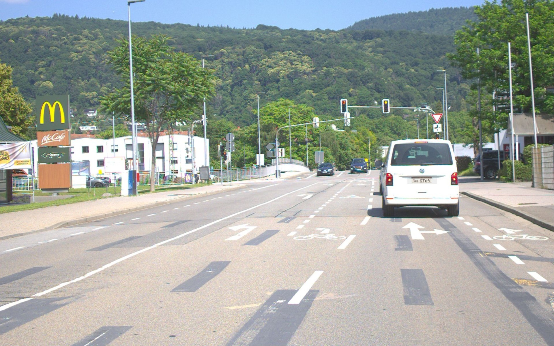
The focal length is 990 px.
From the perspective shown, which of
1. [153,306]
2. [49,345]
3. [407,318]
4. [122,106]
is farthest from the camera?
[122,106]

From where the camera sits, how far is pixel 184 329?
875 centimetres

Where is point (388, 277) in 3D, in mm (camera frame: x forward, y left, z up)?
(12272, -1410, -1333)

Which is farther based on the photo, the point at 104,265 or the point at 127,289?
the point at 104,265

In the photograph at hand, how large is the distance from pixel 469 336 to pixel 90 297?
461cm

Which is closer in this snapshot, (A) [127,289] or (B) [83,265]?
(A) [127,289]

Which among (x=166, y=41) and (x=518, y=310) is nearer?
(x=518, y=310)

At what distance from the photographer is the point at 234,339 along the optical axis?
8285mm

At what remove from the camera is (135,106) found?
2159 inches

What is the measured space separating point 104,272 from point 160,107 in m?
41.5

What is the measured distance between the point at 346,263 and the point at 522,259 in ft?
8.62

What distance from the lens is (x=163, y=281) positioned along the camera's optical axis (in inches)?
484

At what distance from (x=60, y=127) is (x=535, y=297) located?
1431 inches

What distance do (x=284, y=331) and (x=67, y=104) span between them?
123ft

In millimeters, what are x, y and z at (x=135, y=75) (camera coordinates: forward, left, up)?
(53206, 7505, 5043)

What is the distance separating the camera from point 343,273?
12.6 metres

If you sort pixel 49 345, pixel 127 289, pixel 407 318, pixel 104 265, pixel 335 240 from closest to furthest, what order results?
pixel 49 345 < pixel 407 318 < pixel 127 289 < pixel 104 265 < pixel 335 240

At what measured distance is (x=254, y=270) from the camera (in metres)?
13.2

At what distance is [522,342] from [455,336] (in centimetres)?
56

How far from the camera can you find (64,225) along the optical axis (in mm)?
25486

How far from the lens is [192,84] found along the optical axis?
53.5 metres

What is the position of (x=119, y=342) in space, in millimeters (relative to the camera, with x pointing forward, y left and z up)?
(8277, 1308, -1436)

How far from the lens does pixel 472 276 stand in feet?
40.4
